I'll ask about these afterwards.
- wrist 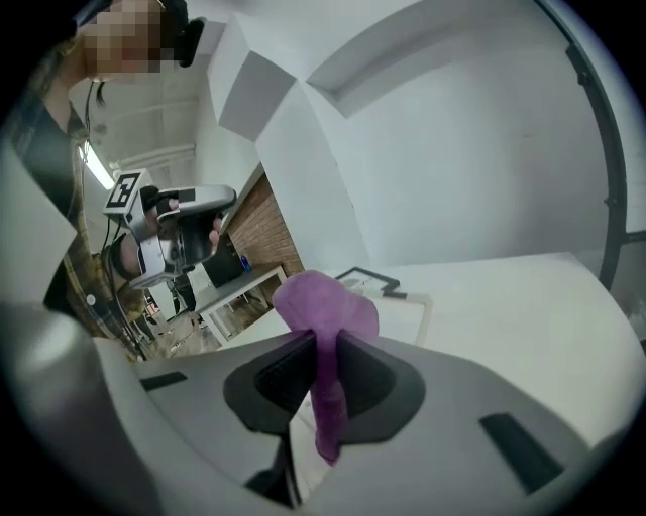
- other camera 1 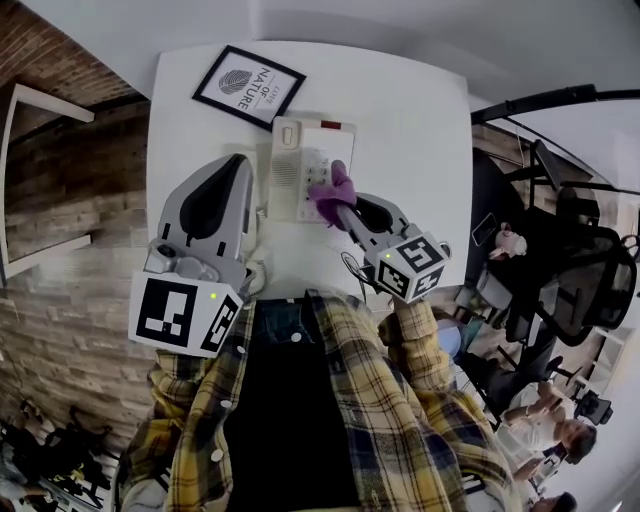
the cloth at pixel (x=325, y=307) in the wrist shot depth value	10.3 centimeters
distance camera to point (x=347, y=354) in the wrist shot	8.6 centimeters
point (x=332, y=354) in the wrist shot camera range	9.7 centimeters
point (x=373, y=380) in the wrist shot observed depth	6.3 centimeters
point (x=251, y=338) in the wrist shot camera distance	36.0 centimeters
